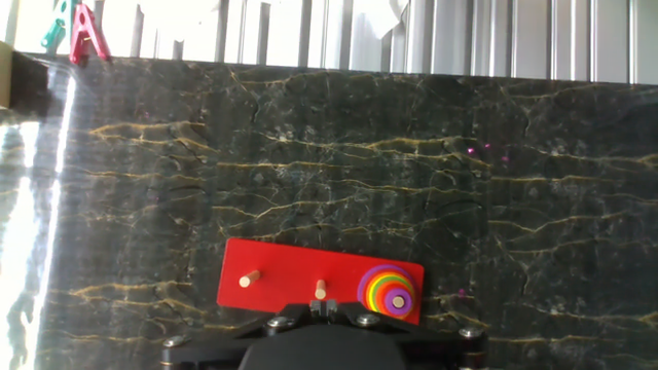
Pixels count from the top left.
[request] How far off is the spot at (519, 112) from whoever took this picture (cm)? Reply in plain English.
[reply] Along the camera's viewing axis, the spot at (519, 112) is 44.6 centimetres out.
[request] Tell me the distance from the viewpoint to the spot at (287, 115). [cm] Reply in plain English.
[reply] The camera is separated from the spot at (287, 115) by 44.0 centimetres.
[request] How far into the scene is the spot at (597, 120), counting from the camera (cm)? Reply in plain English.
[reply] The range from the camera to the spot at (597, 120) is 44.7 centimetres.
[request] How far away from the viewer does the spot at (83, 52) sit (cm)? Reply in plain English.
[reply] The camera's distance to the spot at (83, 52) comes out to 44.0 centimetres.
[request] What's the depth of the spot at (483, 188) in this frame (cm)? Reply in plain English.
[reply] From the viewpoint of this photo, the spot at (483, 188) is 43.7 centimetres away.
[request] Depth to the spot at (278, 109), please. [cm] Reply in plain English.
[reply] The depth at the spot at (278, 109) is 44.1 centimetres.
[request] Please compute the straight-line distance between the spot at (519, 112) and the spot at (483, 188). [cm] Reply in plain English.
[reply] The actual distance between the spot at (519, 112) and the spot at (483, 188) is close to 8.2 centimetres.
